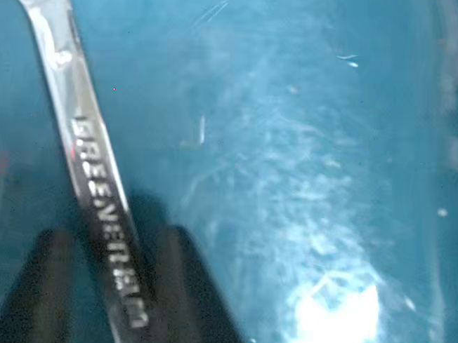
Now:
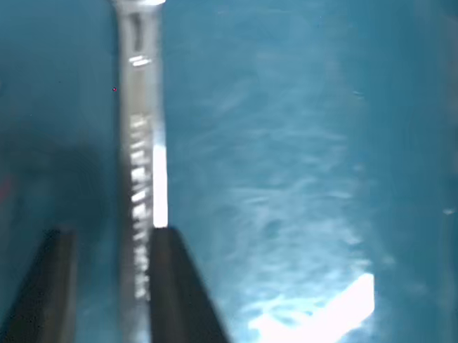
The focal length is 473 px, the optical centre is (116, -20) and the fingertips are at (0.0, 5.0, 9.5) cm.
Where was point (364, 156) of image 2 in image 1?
[337, 149]
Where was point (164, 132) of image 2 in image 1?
[104, 134]
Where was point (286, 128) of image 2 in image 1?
[242, 119]
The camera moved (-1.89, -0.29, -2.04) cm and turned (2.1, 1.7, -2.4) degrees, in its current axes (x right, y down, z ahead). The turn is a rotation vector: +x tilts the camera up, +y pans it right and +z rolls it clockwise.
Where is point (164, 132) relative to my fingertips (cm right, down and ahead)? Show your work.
Same point in image 1: (104, 134)
Lens distortion: small
Without the rotation = (104, 134) rotated by (-2.1, -1.7, 2.4) degrees = (83, 153)
Disparity in x = 83 - 164 = -81 px
Pixels from centre = 83 - 116 = -33 px
Depth = (focal length · move right - pixels from centre · move ahead) / disparity = (473 · (-1.89) - (-33) · (-2.04)) / (-81) = (-893.97 - 67.32) / (-81) = -961.29 / (-81) = 11.9 cm
Right of the camera ≈ 1.2 cm
Down from the camera ≈ 3.6 cm
From the fingertips = (right, down, depth) - fingertips = (1.2, 3.6, 11.9) - (0.0, 5.0, 9.5) = (1.2, -1.4, 2.4) cm
Between the fingers? no
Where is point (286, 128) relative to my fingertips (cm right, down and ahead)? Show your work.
Same point in image 1: (242, 119)
Lens distortion: small
Without the rotation = (242, 119) rotated by (-2.1, -1.7, 2.4) degrees = (222, 142)
Disparity in x = 222 - 286 = -64 px
Pixels from centre = 222 - 116 = 106 px
Depth = (focal length · move right - pixels from centre · move ahead) / disparity = (473 · (-1.89) - 106 · (-2.04)) / (-64) = (-893.97 - (-216.24)) / (-64) = -677.73 / (-64) = 10.6 cm
Right of the camera ≈ 3.8 cm
Down from the camera ≈ 3.1 cm
From the fingertips = (right, down, depth) - fingertips = (3.8, 3.1, 10.6) - (0.0, 5.0, 9.5) = (3.8, -1.9, 1.1) cm
Between the fingers? no
